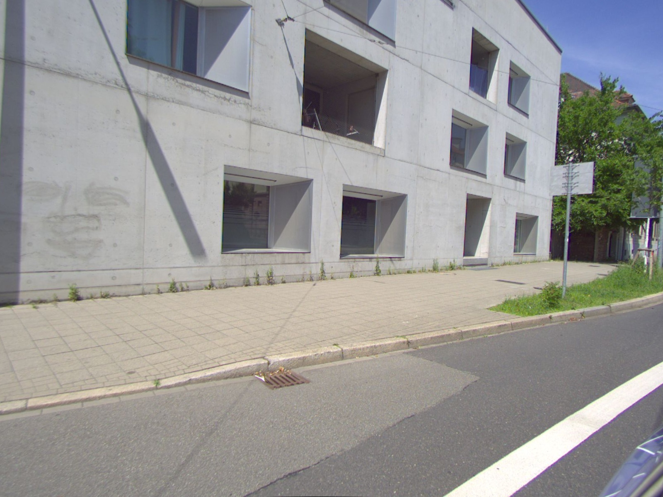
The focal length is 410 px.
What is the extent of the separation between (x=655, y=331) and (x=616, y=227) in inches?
1139

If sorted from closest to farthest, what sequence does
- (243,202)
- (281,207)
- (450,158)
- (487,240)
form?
(281,207)
(243,202)
(450,158)
(487,240)

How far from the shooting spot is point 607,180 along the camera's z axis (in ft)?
84.6

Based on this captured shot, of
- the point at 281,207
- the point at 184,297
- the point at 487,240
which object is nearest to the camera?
the point at 184,297

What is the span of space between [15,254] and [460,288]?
386 inches

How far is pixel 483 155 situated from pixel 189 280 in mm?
14479

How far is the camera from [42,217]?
678 centimetres

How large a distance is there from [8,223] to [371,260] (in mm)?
9285

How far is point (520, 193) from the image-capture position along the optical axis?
21344 millimetres

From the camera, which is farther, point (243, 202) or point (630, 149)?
point (630, 149)

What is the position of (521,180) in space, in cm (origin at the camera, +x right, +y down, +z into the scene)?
(969, -334, 2126)

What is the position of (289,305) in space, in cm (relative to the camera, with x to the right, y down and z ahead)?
(-79, 102, 769)

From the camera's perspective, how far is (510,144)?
21.4m

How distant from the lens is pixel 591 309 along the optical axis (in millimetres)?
9277

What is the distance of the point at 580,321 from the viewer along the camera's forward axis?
324 inches

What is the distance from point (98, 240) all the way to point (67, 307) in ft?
4.35

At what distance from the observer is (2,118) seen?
248 inches

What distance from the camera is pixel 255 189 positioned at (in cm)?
1312

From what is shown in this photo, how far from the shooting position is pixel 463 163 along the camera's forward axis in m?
19.6

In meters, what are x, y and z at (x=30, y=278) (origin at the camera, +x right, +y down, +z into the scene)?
(-5.03, 0.49, 6.72)

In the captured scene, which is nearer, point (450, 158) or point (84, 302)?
point (84, 302)

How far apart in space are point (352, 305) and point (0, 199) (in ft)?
20.3
